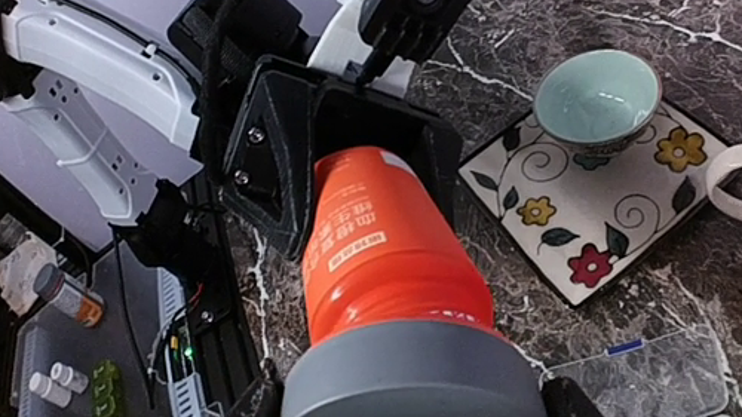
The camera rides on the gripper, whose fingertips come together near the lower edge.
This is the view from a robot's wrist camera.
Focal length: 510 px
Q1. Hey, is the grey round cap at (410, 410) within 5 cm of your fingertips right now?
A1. yes

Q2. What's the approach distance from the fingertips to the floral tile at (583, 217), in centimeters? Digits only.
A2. 30.0

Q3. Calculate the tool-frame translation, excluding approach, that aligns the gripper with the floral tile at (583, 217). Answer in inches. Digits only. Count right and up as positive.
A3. [+6.0, -6.0]

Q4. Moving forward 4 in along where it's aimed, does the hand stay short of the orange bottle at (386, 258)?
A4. no

